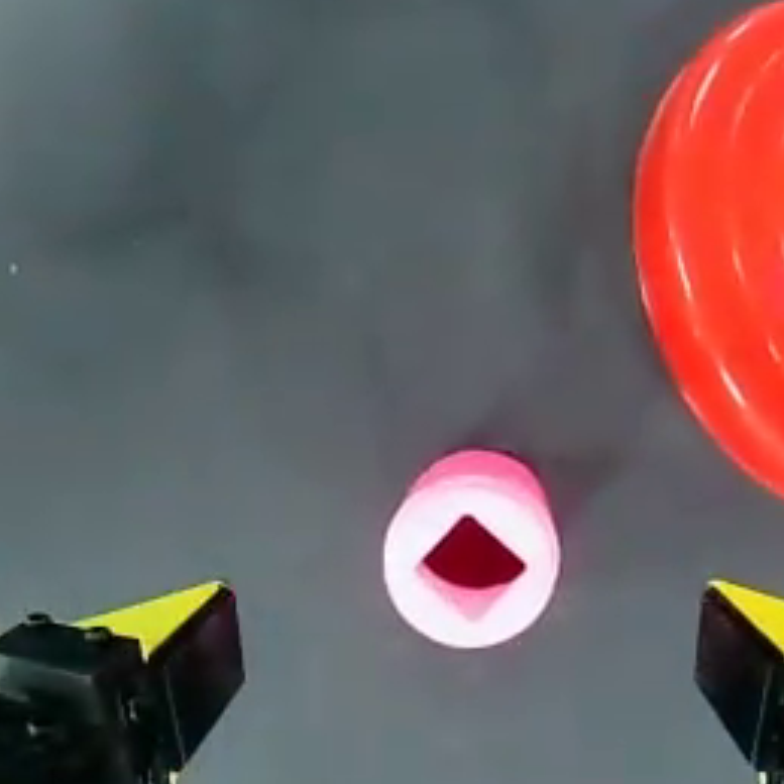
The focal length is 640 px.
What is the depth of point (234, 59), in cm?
18.4
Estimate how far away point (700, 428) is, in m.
0.173
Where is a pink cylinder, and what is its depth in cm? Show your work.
Pixel: (482, 585)
Edges: (385, 549), (558, 549)
Apparent size = 558 - 385 = 173 px
Actual size ≈ 3.4 cm
Depth = focal length · actual size / apparent size = 640 · 3.4 / 173 = 12.6 cm
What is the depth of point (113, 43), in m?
0.186
